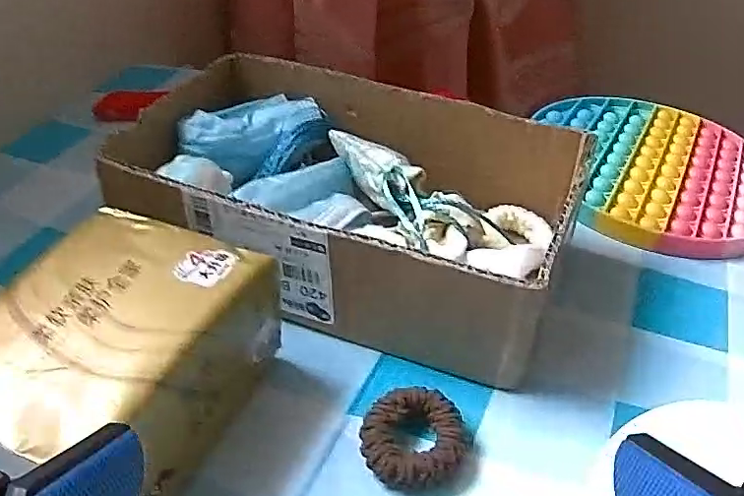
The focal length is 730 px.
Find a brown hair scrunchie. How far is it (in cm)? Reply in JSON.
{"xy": [415, 436], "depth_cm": 30.1}
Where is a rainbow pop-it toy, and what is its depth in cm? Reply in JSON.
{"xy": [682, 181], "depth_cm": 47.0}
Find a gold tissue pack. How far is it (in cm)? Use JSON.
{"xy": [101, 329], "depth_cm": 25.3}
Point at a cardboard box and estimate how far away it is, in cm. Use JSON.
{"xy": [406, 279], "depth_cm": 30.7}
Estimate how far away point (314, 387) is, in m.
0.323
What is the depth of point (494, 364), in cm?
31.6
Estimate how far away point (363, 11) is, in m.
0.604
